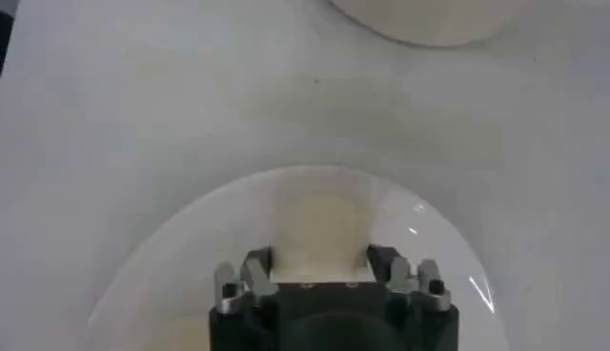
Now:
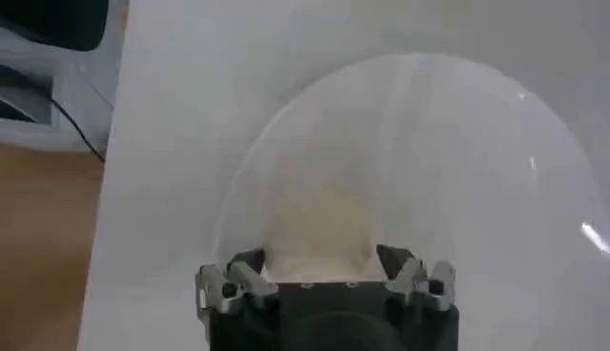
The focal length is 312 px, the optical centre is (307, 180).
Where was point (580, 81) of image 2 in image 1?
[487, 174]
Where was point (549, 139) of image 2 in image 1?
[448, 245]
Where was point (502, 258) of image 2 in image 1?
out of view
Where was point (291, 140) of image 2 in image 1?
[163, 263]
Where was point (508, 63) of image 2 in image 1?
[411, 159]
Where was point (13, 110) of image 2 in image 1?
out of view
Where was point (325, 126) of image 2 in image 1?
[203, 244]
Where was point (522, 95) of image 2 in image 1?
[417, 202]
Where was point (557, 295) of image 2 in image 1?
out of view
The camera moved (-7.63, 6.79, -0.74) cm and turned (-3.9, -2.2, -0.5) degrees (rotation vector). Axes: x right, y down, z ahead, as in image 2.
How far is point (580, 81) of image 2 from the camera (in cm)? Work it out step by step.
Same point in image 1: (487, 174)
Lens distortion: small
Without the rotation = (487, 174) rotated by (3.9, 2.2, 0.5) degrees = (504, 154)
Shift in x = 504 - 580 = -76 px
Pixels from centre = 504 - 307 = 197 px
Depth = (focal length * move right - pixels from centre * move ahead) / shift = (312 * (-7.63) - 197 * (-0.74)) / (-76) = (-2380.56 - (-145.78)) / (-76) = -2234.78 / (-76) = 29.4 cm
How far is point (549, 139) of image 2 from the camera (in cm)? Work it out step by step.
Same point in image 1: (448, 245)
Lens distortion: small
Without the rotation = (448, 245) rotated by (3.9, 2.2, 0.5) degrees = (460, 225)
Shift in x = 460 - 549 = -89 px
Pixels from centre = 460 - 307 = 153 px
Depth = (focal length * move right - pixels from centre * move ahead) / shift = (312 * (-7.63) - 153 * (-0.74)) / (-89) = (-2380.56 - (-113.22)) / (-89) = -2267.34 / (-89) = 25.5 cm
